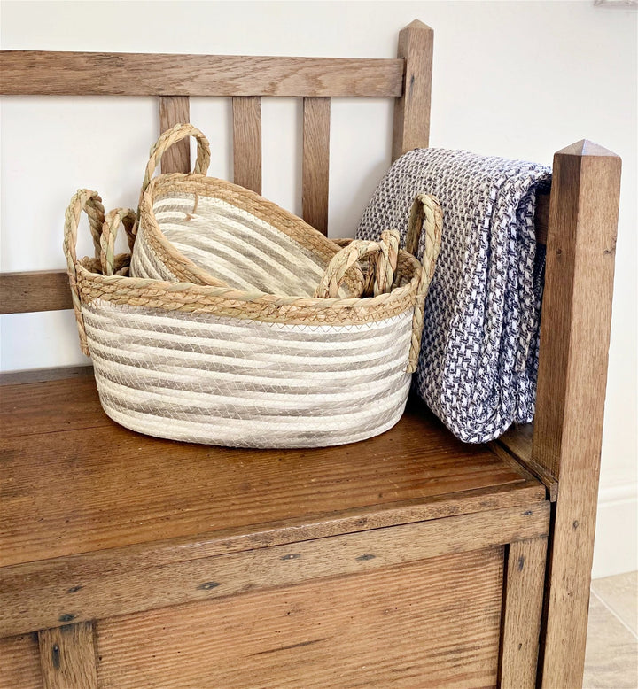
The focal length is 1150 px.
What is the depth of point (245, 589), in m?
1.02
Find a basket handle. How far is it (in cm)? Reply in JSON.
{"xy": [432, 231], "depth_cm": 112.1}
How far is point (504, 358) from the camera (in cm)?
113.3
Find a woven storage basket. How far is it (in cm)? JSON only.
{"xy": [251, 342], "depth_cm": 107.6}
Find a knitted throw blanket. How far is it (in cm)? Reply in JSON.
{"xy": [473, 284], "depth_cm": 110.9}
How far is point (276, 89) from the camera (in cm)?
129.9
